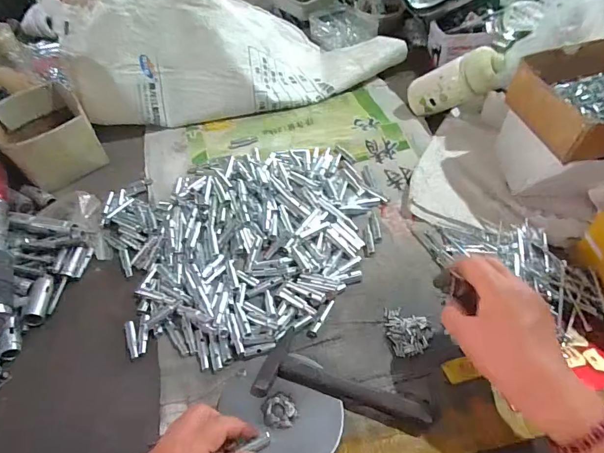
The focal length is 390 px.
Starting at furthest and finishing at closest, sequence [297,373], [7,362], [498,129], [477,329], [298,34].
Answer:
[298,34] → [498,129] → [7,362] → [297,373] → [477,329]

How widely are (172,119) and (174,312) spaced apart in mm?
422

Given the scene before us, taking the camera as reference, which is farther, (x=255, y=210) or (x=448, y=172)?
(x=448, y=172)

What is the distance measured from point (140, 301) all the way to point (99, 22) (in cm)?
45.5

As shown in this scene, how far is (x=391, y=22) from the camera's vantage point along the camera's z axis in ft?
3.27

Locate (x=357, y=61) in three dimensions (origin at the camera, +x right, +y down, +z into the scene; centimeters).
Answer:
(11.1, -32.8, 81.9)

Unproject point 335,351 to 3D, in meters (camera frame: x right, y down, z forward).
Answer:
(0.038, 0.141, 0.435)

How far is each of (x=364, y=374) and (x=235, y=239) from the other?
250 millimetres

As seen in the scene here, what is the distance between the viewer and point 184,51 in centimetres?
71.7

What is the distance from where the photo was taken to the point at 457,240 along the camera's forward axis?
540 mm

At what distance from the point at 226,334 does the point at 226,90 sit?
1.601ft

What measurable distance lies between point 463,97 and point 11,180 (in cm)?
74.2

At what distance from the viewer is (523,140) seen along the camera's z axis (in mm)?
621

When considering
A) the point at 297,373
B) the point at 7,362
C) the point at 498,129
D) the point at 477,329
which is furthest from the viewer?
the point at 498,129

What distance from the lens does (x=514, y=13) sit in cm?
68.2

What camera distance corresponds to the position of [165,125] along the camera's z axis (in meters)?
0.75

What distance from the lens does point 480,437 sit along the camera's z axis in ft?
1.21

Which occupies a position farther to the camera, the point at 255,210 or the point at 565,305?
the point at 255,210

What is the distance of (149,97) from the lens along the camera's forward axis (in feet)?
2.35

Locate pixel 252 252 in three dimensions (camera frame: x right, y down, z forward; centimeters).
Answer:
(-6.6, 3.6, 52.5)

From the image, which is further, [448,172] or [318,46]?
[318,46]

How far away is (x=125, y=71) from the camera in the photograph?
2.229ft

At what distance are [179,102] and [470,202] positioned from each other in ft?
1.75
